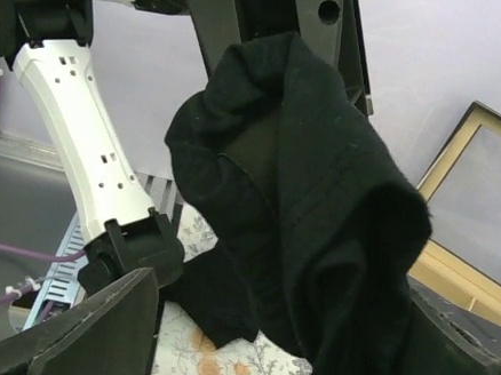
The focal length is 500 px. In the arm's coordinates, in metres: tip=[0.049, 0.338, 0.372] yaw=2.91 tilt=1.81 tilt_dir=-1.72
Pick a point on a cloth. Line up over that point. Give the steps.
Cloth: at (318, 221)
Where the gripper would land: (265, 276)
Gap right in the image ≈ -0.001 m
Gap up in the image ≈ -0.021 m (as if seen from straight overhead; perspective puts the point's pixel above the landing spot)
Image right, in the arm's axes = (cos(yaw), sin(yaw)) = (cos(2.91), sin(2.91)) = (-0.973, 0.230)
Image up, in the arm's axes = (-sin(yaw), cos(yaw)) = (-0.230, -0.973)
Move = gap right × image right + gap up × image up = -0.001 × (-0.973, 0.230) + (-0.021) × (-0.230, -0.973) = (0.006, 0.020) m
Target = tip + move = (0.049, 0.338) + (0.006, 0.020) = (0.055, 0.358) m
Distance to move = √(0.006² + 0.020²) = 0.021 m
Already lined up (within 0.02 m)? 0.021 ≥ 0.02, so no
